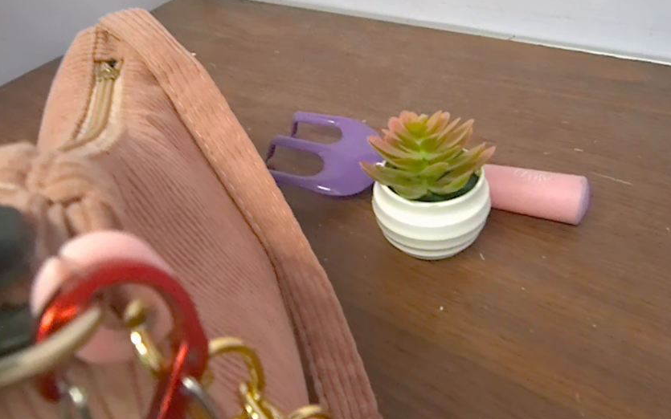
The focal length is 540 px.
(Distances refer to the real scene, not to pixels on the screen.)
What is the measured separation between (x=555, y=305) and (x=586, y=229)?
60mm

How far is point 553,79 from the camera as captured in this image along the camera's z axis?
0.47 meters

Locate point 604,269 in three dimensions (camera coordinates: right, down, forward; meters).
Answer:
(0.140, 0.030, 0.297)

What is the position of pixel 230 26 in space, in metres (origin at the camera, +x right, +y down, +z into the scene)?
(-0.135, -0.217, 0.676)

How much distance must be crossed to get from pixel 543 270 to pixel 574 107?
0.594 feet

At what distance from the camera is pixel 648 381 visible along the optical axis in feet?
0.81

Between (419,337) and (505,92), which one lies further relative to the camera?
(505,92)

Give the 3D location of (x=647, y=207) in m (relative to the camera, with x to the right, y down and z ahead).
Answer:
(0.179, -0.001, 0.331)

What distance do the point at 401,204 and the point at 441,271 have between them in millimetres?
47

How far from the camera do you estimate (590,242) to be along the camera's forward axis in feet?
1.03

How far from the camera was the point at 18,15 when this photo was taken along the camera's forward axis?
62.7 cm

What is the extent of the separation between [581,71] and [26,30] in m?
0.62

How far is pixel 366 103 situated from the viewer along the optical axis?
48.8 cm

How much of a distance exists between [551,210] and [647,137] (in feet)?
0.39

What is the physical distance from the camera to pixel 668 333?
0.26 metres

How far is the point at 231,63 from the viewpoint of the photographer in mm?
590

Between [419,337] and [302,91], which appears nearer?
[419,337]

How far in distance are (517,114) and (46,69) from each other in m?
0.56

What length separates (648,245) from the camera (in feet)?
1.01

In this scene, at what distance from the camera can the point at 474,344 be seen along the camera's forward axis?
275 mm
